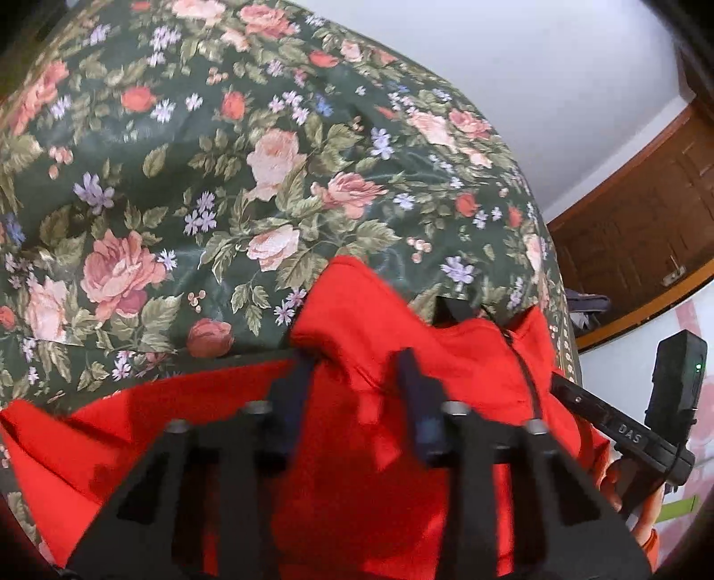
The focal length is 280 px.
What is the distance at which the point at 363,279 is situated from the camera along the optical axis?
0.122m

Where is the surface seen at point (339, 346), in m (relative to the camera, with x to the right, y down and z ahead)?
(-0.006, 0.021, 0.098)

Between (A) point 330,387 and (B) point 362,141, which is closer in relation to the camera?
(A) point 330,387

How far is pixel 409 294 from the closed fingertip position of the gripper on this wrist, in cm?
5.2

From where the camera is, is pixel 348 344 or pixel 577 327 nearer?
pixel 348 344

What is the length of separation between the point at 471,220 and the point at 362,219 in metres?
0.084

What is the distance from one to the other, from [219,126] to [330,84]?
0.115m

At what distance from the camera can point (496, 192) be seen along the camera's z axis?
0.664ft

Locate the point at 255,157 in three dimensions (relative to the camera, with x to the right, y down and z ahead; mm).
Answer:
(-61, -78, 143)

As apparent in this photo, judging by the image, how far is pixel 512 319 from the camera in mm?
186

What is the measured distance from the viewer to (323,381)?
0.092 m

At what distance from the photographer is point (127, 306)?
0.392 feet

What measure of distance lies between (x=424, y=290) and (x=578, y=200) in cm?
205.7

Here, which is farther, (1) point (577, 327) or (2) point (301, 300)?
(1) point (577, 327)

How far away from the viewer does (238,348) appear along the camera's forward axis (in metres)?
0.130

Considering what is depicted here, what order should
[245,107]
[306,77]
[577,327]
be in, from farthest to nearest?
[577,327]
[306,77]
[245,107]

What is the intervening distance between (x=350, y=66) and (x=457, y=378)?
0.285 meters

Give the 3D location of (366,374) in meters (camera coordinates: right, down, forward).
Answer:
(0.004, 0.031, 0.094)

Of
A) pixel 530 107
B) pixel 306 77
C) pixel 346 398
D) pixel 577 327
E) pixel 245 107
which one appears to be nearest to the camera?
pixel 346 398

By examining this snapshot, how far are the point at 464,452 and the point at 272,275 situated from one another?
125mm

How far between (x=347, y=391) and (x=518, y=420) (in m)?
0.084

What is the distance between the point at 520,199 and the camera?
213 mm

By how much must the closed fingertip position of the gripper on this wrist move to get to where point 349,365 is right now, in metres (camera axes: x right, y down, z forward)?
(-0.002, -0.007, -0.036)

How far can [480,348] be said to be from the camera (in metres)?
0.128

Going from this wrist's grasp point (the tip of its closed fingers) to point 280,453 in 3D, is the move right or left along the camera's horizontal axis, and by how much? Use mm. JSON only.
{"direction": "left", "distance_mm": 20}

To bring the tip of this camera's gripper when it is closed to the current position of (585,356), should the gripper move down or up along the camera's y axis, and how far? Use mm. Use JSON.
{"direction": "down", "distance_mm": 270}

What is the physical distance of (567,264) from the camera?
4.745 ft
